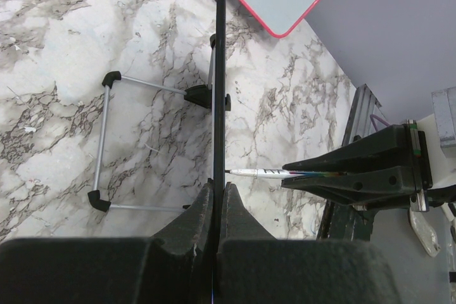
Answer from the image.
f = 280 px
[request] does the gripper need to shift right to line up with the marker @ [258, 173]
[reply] Yes.
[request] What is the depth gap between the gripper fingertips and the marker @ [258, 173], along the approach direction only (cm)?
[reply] About 9.1 cm.
